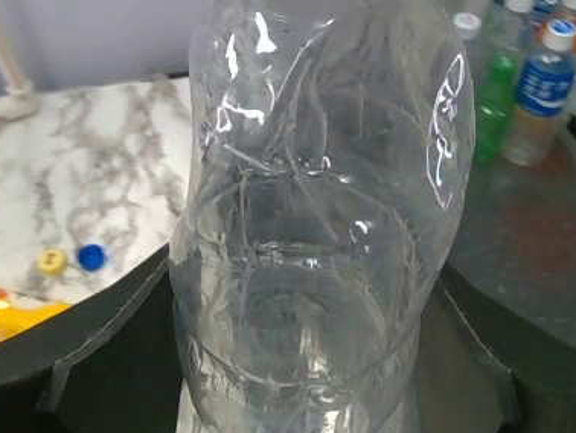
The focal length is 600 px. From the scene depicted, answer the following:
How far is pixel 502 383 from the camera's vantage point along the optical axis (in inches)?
2.87

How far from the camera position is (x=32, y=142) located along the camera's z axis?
83.8 centimetres

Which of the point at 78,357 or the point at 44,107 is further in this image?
the point at 44,107

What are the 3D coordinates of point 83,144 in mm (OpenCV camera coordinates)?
(-281, -101, 836)

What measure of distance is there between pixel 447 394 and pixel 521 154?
75.3 cm

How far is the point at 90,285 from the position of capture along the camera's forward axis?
27.07 inches

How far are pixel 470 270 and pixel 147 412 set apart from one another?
2.117ft

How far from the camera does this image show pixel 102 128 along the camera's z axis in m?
0.852

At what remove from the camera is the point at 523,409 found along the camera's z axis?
0.221ft

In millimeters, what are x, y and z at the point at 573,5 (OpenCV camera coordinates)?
(341, -252, 674)

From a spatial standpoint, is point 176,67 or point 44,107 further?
point 176,67

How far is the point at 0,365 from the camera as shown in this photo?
7.9 centimetres

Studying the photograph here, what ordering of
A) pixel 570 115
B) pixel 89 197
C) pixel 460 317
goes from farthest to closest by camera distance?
pixel 570 115 → pixel 89 197 → pixel 460 317

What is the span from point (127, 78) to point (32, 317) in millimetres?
481

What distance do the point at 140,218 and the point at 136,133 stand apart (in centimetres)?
15.1

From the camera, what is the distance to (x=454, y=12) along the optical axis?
2.487 feet

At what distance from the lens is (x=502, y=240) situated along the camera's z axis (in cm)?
73.2

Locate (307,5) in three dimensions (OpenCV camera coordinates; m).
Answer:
(0.003, -0.034, 0.094)

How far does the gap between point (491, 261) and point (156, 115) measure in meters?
0.505

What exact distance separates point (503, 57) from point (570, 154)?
0.708 feet

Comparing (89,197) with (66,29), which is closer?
(89,197)

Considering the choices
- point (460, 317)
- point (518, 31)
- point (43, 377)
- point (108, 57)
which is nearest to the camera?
point (43, 377)

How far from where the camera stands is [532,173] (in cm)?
79.6
